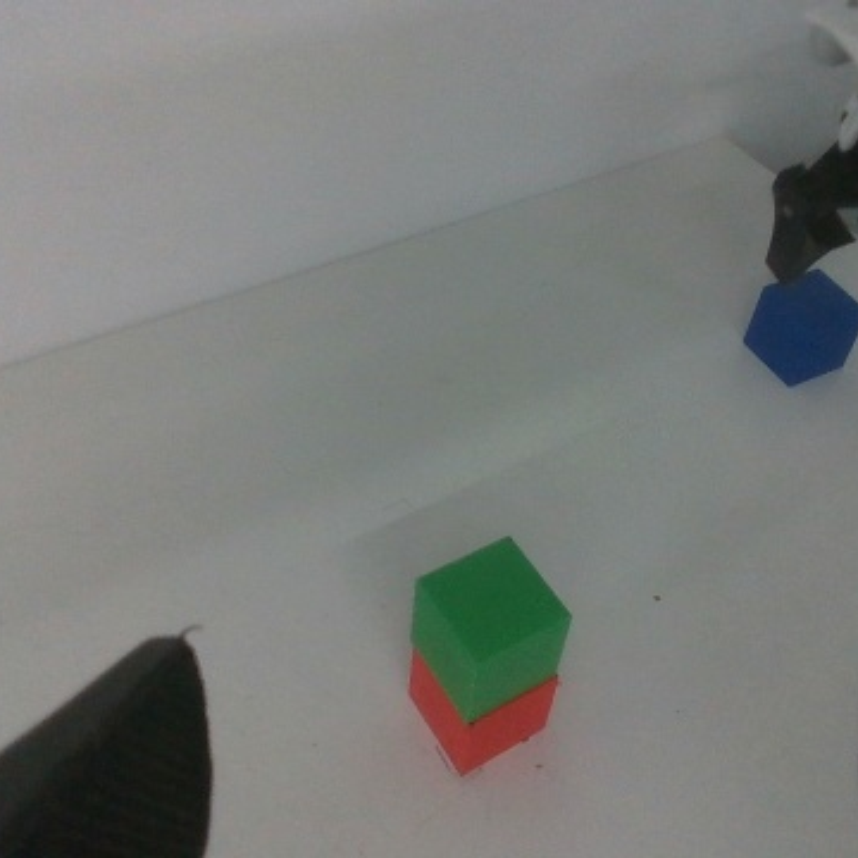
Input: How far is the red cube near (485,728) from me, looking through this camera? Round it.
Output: 0.49 metres.
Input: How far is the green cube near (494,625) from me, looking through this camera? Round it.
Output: 0.45 metres.
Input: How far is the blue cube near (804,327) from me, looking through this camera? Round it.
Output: 0.69 metres.
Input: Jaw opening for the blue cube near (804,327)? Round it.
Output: 0.07 metres.
